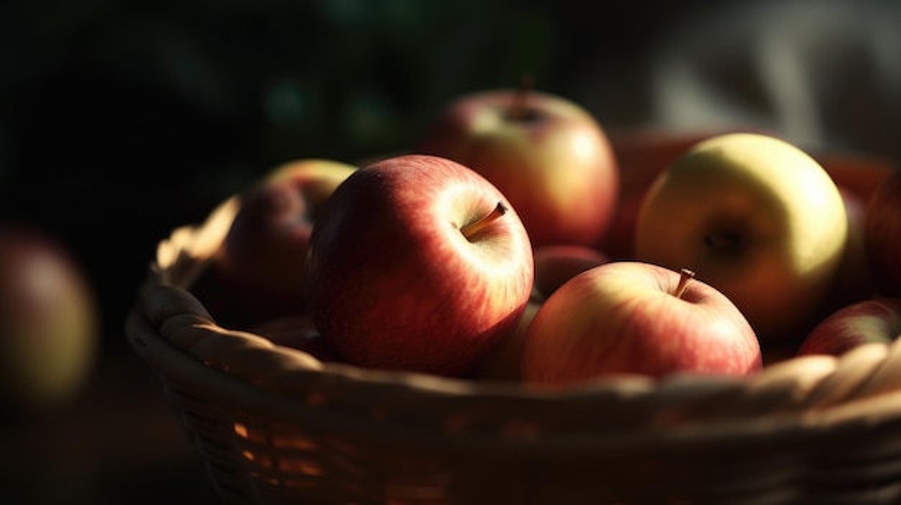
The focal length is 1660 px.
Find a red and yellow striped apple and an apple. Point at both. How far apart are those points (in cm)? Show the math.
Red and yellow striped apple: pixel (419, 268), depth ≈ 54.3 cm
Apple: pixel (638, 327), depth ≈ 52.2 cm
Gap in the image plane ≈ 7.2 cm
Depth gap = 54.3 - 52.2 = 2.1 cm
Total distance = sqrt(gap in the image plane^2 + depth gap^2) = sqrt(7.2^2 + 2.1^2) = 7.5 cm
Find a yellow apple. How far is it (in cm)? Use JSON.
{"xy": [750, 228], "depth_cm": 60.6}
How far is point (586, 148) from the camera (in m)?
0.721
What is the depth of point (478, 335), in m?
0.555
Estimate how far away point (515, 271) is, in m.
0.560
